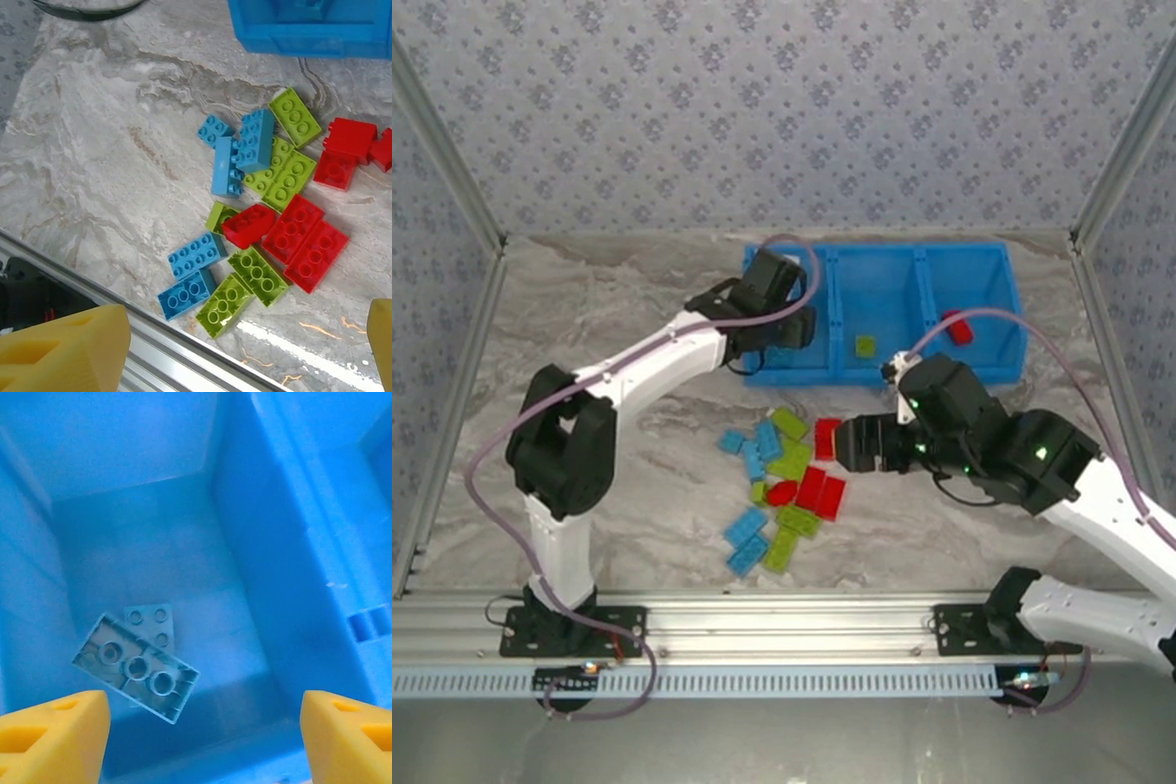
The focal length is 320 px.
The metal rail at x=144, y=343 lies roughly 13.8 inches from the fingertips.
